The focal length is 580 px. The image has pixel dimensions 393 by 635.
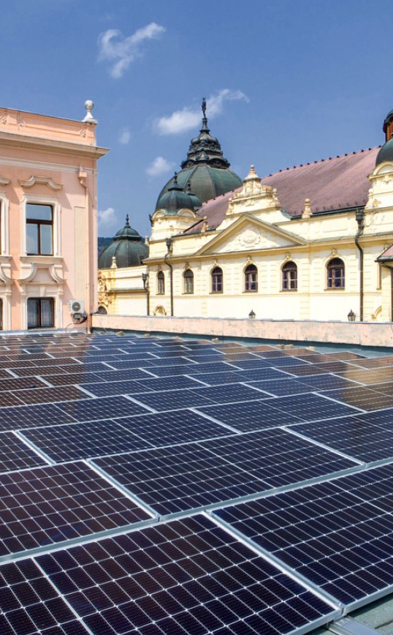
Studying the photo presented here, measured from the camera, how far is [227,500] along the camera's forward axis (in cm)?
560

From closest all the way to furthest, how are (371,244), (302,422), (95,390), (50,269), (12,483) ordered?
(12,483)
(302,422)
(95,390)
(50,269)
(371,244)

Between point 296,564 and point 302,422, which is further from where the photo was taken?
point 302,422

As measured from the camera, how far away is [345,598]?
4105mm

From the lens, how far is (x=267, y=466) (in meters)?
6.60

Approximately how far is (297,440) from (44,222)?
23.4 m

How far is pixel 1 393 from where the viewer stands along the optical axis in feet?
33.1

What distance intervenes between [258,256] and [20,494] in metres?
46.7

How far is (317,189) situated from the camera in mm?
50904

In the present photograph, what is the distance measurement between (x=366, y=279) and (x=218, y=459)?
3815cm

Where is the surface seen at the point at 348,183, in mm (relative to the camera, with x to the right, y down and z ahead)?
(12604, -11090, 48474)

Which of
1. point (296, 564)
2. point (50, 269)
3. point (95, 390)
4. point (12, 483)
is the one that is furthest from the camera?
point (50, 269)

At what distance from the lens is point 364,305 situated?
1678 inches

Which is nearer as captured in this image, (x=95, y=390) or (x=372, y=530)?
(x=372, y=530)

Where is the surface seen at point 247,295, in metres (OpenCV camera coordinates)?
(4.59, -1.98, 52.10)

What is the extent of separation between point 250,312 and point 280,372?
115 ft

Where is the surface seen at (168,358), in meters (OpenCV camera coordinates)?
(-0.74, 1.08, 15.25)

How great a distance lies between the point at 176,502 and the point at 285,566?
4.56 ft

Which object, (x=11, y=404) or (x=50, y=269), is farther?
(x=50, y=269)

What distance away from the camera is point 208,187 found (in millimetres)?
72296

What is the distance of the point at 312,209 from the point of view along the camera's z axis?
48.2 meters

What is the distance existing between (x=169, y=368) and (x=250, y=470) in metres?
7.21

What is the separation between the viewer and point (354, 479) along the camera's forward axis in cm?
629
